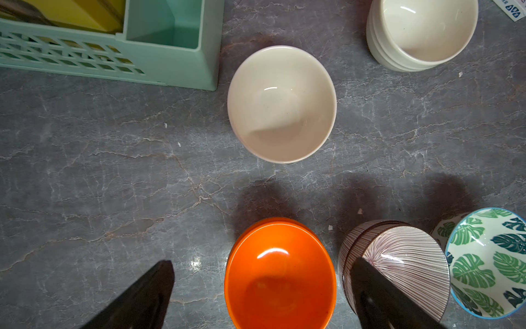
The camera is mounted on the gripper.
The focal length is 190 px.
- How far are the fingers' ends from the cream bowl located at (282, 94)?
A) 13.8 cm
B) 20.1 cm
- B)
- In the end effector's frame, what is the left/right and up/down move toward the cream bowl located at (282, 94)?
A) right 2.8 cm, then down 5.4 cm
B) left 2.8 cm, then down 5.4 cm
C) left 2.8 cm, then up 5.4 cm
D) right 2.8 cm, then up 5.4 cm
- D)
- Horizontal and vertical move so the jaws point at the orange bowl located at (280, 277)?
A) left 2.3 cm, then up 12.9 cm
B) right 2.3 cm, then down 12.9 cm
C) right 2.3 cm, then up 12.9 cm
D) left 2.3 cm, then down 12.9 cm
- B)
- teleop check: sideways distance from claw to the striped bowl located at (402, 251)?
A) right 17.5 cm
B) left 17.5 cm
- A)
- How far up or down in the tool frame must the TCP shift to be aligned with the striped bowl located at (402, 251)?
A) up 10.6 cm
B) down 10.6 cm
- B)
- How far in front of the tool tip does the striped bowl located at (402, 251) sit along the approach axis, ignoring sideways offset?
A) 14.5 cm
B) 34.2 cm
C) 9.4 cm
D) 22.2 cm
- C)
